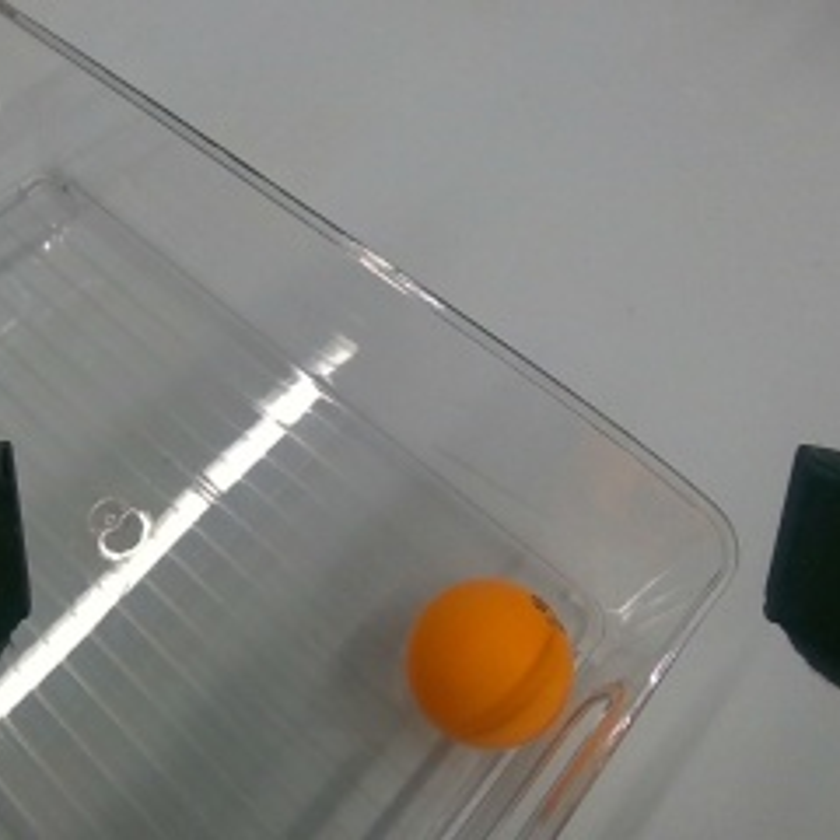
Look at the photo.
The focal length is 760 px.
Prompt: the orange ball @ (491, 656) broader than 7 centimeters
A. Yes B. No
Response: B

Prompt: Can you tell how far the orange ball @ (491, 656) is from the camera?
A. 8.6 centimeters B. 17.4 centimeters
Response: B

